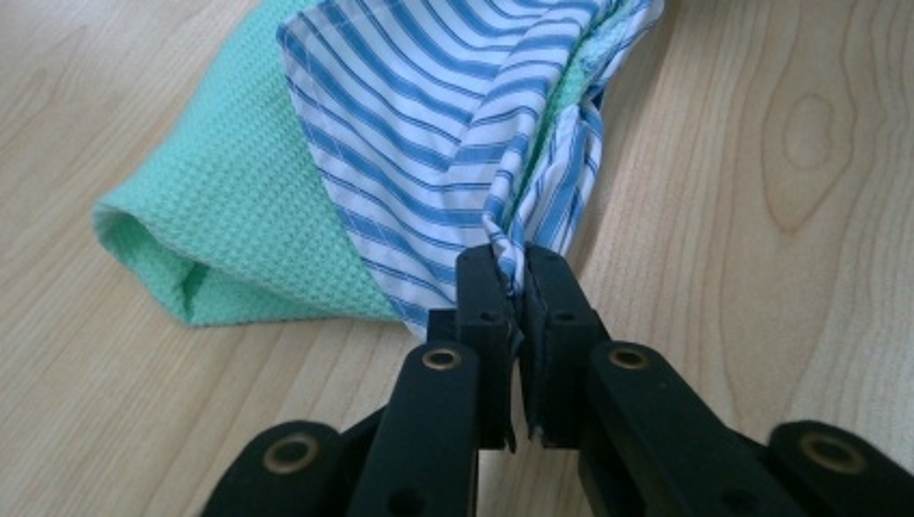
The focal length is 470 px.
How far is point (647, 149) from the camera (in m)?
0.133
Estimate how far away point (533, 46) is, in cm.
11.8
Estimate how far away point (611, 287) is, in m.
0.121
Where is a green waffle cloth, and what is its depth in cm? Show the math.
Position in the image: (220, 225)
Opposite edges: (94, 218), (311, 163)
Apparent span = √((311 − 94)² + (218 − 163)²) = 224 px
Physical span ≈ 6.2 cm
Depth = focal length × physical span ÷ apparent span = 470 × 6.2 ÷ 224 = 13.0 cm
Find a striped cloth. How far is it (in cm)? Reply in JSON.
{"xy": [445, 87], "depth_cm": 13.8}
